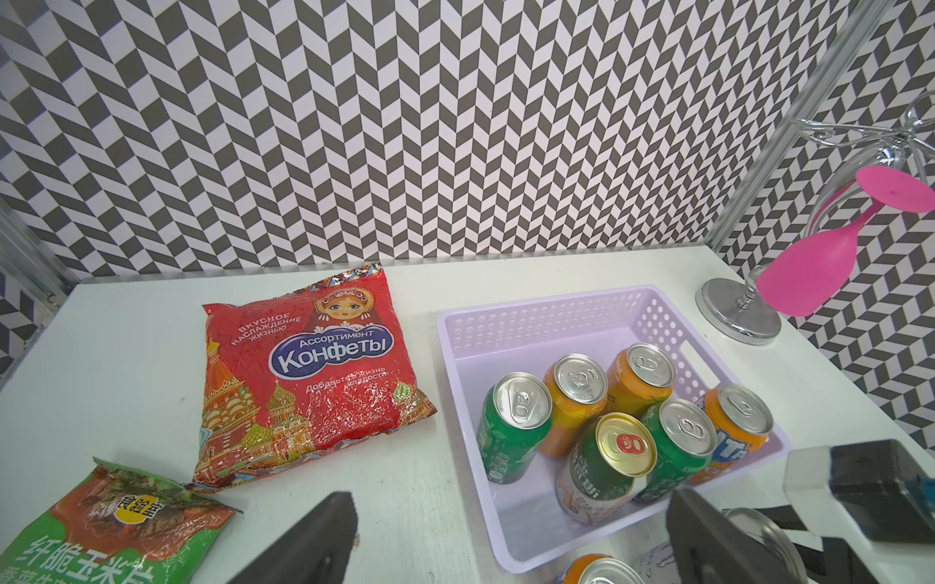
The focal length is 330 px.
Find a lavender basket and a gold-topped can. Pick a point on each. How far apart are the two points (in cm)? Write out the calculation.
Lavender basket: pixel (498, 339), depth ≈ 46.5 cm
Gold-topped can: pixel (611, 459), depth ≈ 28.3 cm
Gap in the image plane ≈ 12.4 cm
Depth gap = 46.5 - 28.3 = 18.2 cm
Total distance = sqrt(gap in the image plane^2 + depth gap^2) = sqrt(12.4^2 + 18.2^2) = 22.0 cm
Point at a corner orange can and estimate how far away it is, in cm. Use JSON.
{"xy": [735, 408], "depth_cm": 33.2}
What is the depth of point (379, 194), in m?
0.501
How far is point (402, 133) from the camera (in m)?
0.455
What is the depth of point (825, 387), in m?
0.549
